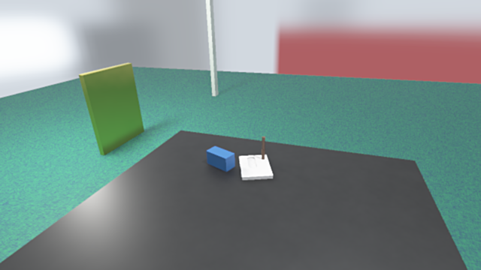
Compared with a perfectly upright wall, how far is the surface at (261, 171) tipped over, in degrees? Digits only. 90
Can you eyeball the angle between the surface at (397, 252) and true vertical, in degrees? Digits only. 90
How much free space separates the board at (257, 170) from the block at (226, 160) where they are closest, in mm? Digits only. 15
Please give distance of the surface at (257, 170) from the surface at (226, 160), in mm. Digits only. 85
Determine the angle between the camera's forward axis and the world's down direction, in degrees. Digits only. 65
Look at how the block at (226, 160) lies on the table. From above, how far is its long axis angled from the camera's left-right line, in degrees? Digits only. 39
